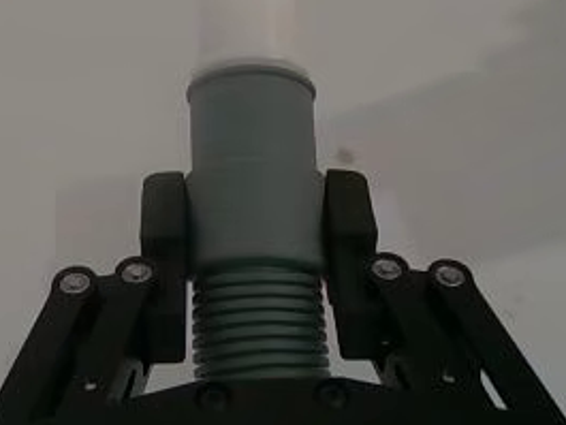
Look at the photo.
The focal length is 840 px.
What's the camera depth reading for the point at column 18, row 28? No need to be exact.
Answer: 281 millimeters
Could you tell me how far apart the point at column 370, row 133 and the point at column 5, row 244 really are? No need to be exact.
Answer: 115 millimeters
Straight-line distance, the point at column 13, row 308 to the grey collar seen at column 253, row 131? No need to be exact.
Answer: 120 millimeters
